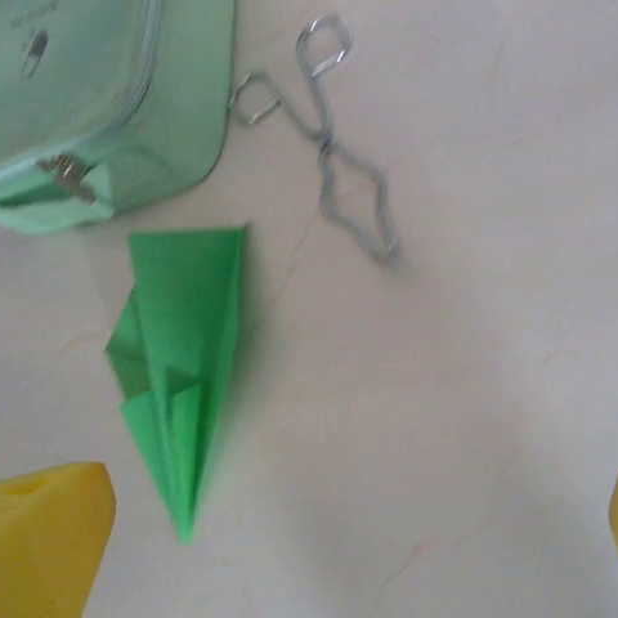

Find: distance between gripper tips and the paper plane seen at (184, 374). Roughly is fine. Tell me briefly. The fingertips are 25 centimeters from the paper plane seen at (184, 374).
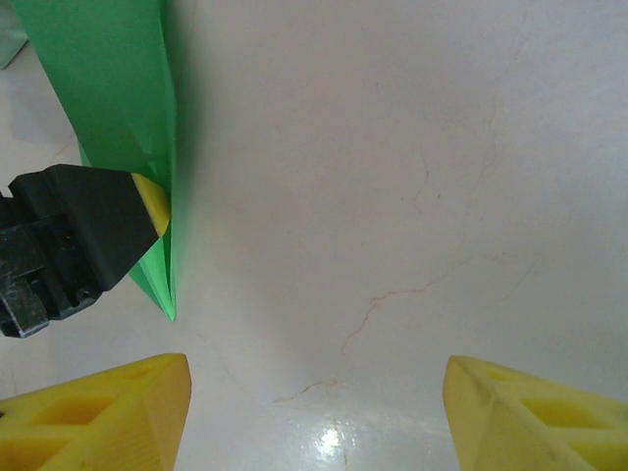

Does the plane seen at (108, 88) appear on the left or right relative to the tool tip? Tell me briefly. Confirmed: left.
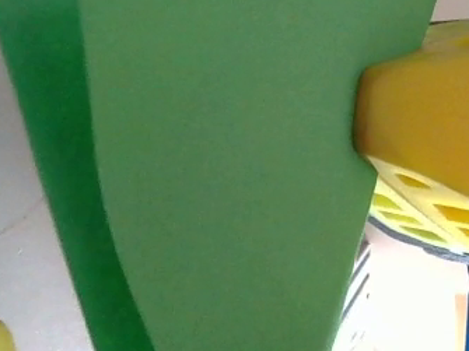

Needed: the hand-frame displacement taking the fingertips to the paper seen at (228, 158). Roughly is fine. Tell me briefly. It needs 0 centimeters to the left, 4 centimeters up and 0 centimeters back.
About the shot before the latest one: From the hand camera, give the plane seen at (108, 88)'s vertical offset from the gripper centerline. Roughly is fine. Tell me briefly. Target offset 5 centimeters up.
